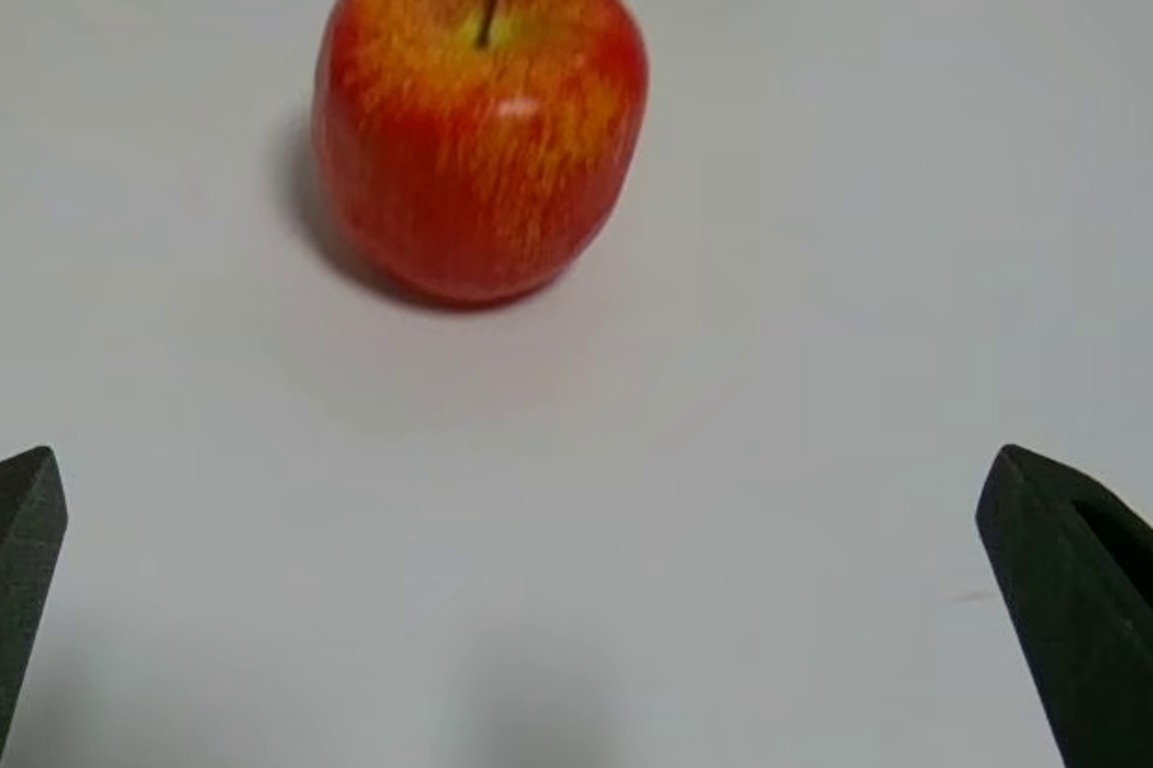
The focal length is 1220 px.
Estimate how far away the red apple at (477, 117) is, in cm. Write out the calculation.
Physical span ≈ 7.4 cm
Endpoints: (316, 77), (633, 157)
Span in the image = sqrt((633 - 316)^2 + (157 - 77)^2) = 327 px
Depth = focal length * physical span / span in the image = 1220 * 7.4 / 327 = 27.6 cm
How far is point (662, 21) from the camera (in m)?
0.40
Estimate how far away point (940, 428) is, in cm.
30.7
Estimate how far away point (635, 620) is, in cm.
26.3
